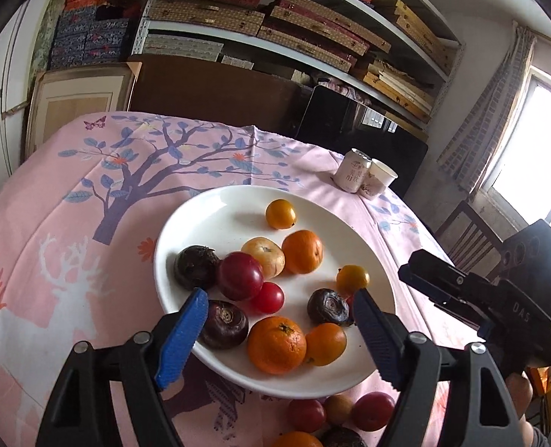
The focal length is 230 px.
(1) If you stretched a string from point (356, 215) straight to point (101, 103), how long would it be in cm? A rough figure will do.
Solution: 116
(2) Let me check the distance from point (387, 57) to point (107, 219). (in cm) A rough figure will do.
Solution: 200
(3) Please compute the straight-line distance between point (445, 107) and point (244, 375). (in cm) A rough figure will do.
Solution: 197
(4) Can you tell how far point (356, 215) is from the camera in cm? A rough figure will do.
Solution: 43
(5) Judge whether point (387, 57) lies more than 80 cm away from the camera.
Solution: yes
